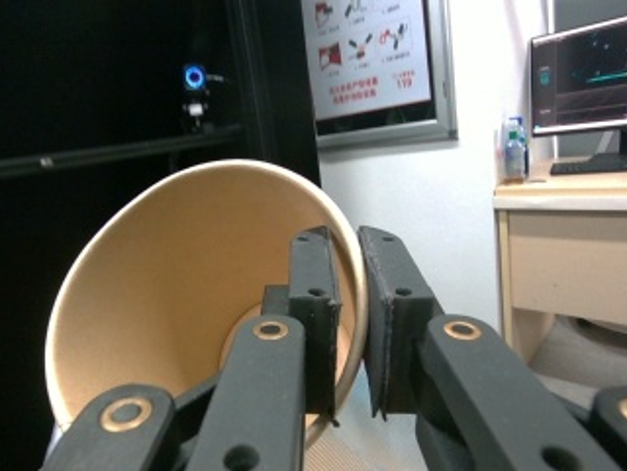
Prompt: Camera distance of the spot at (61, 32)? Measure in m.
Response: roughly 1.120 meters

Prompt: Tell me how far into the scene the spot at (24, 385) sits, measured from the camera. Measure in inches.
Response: roughly 44.8 inches

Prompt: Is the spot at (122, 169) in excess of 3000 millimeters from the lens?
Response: nope

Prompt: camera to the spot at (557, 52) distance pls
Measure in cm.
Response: roughly 149.5 centimeters

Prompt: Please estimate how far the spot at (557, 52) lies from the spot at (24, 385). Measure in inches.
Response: roughly 78.0 inches

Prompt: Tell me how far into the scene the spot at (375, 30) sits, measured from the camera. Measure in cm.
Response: roughly 143.8 centimeters

